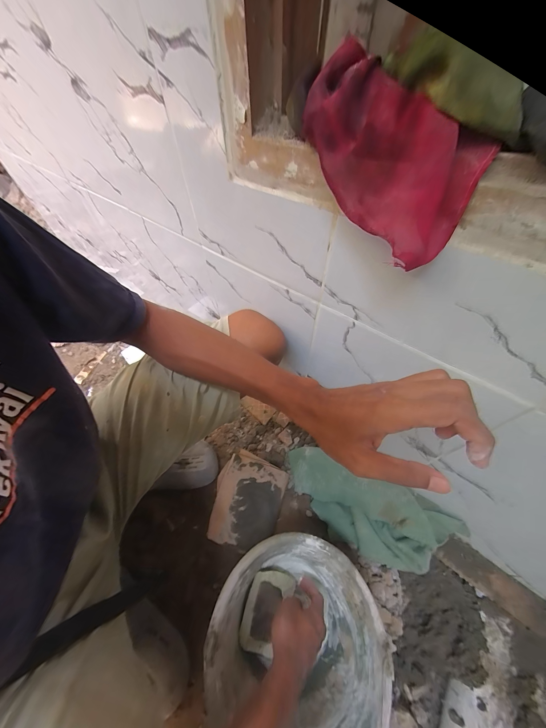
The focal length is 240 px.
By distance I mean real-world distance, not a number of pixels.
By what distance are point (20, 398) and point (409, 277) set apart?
37.6cm

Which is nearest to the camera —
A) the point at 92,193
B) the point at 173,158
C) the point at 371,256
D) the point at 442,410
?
the point at 442,410

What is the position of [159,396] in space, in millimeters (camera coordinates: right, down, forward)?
(-169, 48, 352)

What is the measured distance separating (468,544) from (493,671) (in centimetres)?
17.6

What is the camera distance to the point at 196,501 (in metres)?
0.580

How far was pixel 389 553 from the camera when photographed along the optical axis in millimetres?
472

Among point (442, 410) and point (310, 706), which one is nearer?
point (442, 410)

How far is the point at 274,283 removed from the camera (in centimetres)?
37.0

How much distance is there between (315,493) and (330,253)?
1.660 ft

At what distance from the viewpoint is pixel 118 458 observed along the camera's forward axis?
0.356 meters

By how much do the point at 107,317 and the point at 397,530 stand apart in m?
0.621

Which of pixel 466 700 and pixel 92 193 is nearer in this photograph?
pixel 466 700

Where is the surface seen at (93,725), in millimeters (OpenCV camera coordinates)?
(-174, 350, 230)

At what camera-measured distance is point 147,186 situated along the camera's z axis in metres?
0.435

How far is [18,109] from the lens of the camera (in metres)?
0.604

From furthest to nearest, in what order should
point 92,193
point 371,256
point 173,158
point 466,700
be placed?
point 92,193, point 466,700, point 173,158, point 371,256

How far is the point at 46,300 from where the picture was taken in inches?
8.68

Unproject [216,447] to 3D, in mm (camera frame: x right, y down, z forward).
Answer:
(-152, 224, 637)

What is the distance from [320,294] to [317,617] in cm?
49.5

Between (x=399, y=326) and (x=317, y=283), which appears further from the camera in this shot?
(x=317, y=283)

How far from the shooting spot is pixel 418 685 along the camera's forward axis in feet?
1.509

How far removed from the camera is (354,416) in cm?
20.6

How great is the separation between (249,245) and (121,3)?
0.881ft
